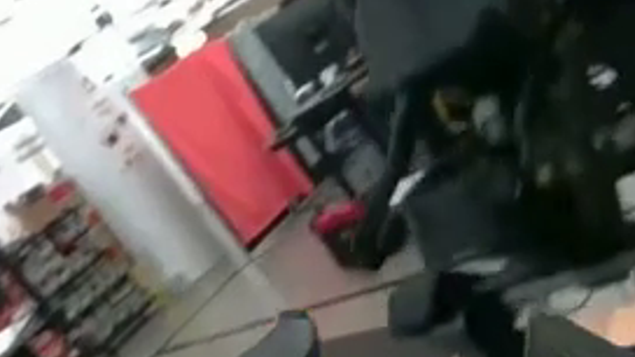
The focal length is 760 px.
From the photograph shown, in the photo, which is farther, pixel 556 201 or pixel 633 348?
pixel 633 348

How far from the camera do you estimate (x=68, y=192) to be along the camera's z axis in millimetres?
5131

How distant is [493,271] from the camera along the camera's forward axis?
329 millimetres

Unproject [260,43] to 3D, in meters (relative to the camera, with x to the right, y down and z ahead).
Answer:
(-0.309, -0.741, 4.228)

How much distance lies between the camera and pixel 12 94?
5.00 meters

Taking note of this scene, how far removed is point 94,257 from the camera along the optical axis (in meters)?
5.21

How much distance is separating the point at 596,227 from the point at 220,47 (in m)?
5.29

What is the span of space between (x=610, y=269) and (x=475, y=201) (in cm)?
6.7

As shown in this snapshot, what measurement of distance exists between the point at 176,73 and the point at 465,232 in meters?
5.24

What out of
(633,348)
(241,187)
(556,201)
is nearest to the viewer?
(556,201)

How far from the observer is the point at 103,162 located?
5224 millimetres

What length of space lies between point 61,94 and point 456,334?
16.868ft

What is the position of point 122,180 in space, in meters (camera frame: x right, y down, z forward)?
(-1.330, 0.021, 5.272)

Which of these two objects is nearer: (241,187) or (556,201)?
(556,201)

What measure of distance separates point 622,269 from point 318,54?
4063 millimetres

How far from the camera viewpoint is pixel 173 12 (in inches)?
207.91

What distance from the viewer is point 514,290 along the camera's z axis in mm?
337

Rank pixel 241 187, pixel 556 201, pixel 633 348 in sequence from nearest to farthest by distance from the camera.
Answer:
pixel 556 201
pixel 633 348
pixel 241 187

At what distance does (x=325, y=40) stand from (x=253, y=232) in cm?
182.2

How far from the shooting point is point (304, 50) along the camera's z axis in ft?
14.04

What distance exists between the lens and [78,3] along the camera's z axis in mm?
5108

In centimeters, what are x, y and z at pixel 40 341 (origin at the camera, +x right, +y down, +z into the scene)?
(-122.4, 72.8, 338.7)
